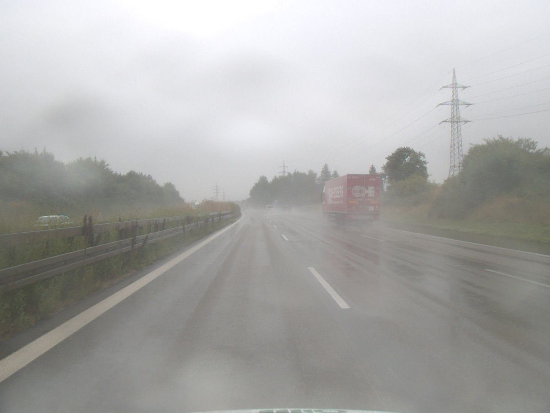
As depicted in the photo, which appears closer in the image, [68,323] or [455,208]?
[68,323]

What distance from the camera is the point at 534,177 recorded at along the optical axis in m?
39.4

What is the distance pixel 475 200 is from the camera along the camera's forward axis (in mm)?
44079

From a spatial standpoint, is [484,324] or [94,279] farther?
[94,279]

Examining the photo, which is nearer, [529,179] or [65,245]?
[65,245]

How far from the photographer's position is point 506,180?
4459cm

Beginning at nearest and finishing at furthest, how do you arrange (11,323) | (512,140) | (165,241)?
(11,323), (165,241), (512,140)

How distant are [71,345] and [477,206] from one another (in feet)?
143

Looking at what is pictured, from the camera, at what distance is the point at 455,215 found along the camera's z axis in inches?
1849

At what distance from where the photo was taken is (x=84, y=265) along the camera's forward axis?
10228 mm

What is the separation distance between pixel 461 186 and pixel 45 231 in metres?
40.9

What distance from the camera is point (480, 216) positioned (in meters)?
42.1

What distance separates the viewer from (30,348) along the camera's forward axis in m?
6.09

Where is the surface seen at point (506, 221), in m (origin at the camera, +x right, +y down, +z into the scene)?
(15.50, 0.98, 37.28)

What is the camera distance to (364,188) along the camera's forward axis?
42.6 metres

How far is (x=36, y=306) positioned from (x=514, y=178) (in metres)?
42.8

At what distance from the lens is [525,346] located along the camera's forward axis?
6.31 m

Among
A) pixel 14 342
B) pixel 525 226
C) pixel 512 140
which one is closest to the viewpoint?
pixel 14 342

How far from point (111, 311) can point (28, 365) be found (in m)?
2.76

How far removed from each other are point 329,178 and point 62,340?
37137 mm

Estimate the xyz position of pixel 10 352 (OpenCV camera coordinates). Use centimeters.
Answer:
(-296, 155, 620)

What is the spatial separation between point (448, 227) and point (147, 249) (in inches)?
1162

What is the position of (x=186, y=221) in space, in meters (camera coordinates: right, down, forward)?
(-4.17, 0.68, 26.14)
